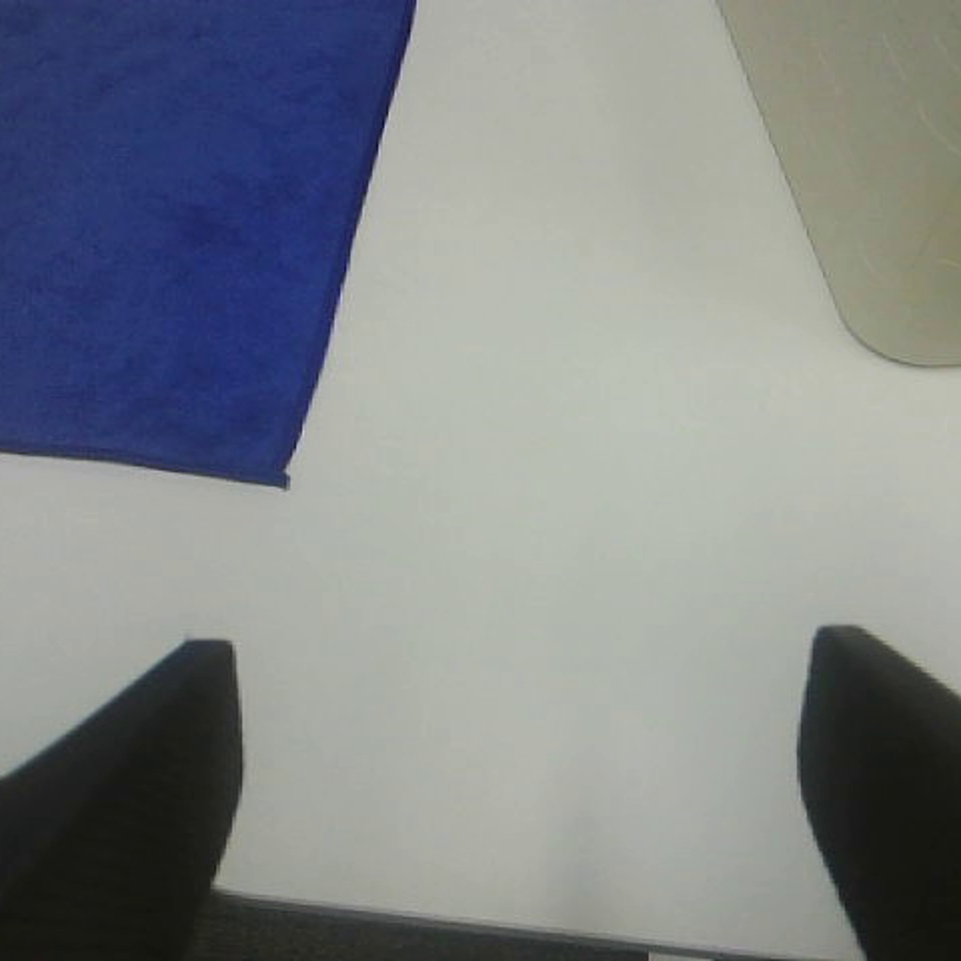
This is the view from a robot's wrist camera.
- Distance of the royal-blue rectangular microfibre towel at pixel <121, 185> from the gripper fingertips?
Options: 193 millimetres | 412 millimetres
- 412 millimetres
